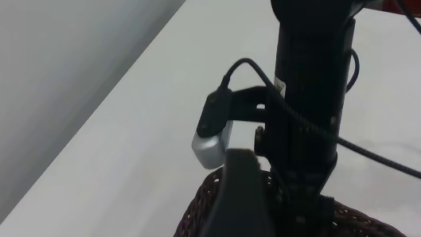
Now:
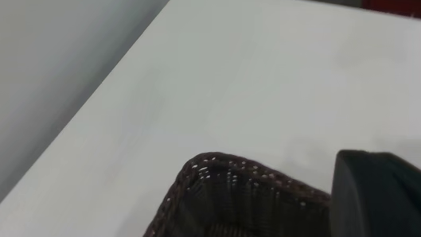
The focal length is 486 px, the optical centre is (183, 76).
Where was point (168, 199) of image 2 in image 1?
[188, 216]
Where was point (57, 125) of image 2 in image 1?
[70, 129]
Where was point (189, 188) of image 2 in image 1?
[210, 203]
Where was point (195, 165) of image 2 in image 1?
[217, 179]
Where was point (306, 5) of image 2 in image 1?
hidden
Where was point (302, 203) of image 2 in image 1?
[333, 224]
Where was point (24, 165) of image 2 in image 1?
[36, 171]
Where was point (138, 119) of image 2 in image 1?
[154, 126]
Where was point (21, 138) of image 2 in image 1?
[33, 143]
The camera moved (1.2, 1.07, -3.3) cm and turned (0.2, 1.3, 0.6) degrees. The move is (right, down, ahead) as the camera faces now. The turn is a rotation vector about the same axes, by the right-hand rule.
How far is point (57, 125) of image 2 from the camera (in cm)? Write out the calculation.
Match in image 1: (70, 129)
Lens distortion: small
Without the rotation = (70, 129) rotated by (-0.2, -1.3, -0.6) degrees = (59, 132)
Parallax in y = 132 - 125 = 7 px, too small to triangulate
Estimated depth ≈ 91.0 cm
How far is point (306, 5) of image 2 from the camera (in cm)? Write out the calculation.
Match in image 1: hidden, so can't triangulate
Estimated depth ≈ 91.1 cm
